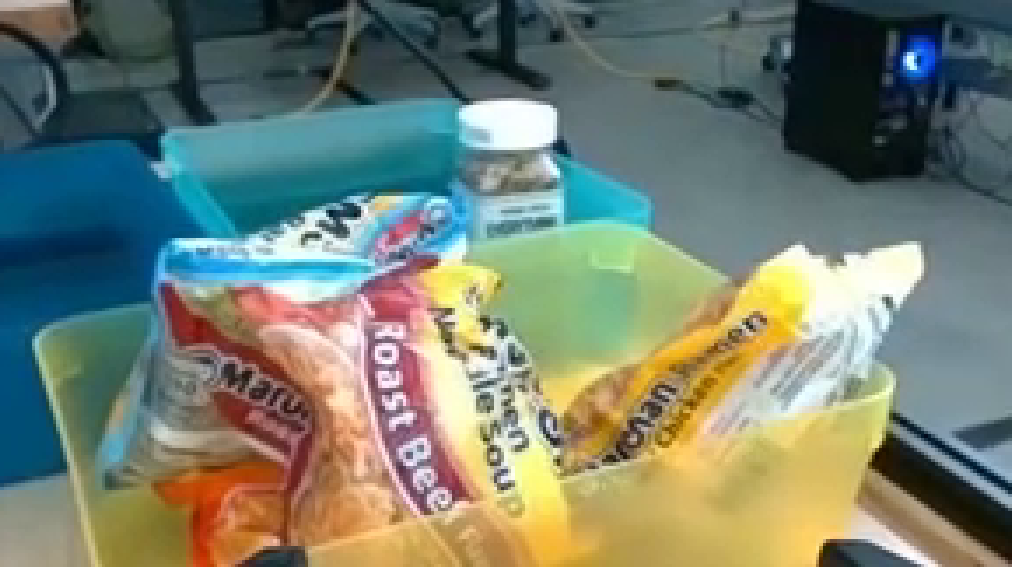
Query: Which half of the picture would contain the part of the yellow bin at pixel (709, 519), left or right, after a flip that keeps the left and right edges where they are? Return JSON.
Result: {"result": "right"}
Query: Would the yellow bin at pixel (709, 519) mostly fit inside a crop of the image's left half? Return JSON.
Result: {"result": "no"}
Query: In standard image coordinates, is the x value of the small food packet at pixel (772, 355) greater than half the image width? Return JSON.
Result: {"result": "yes"}
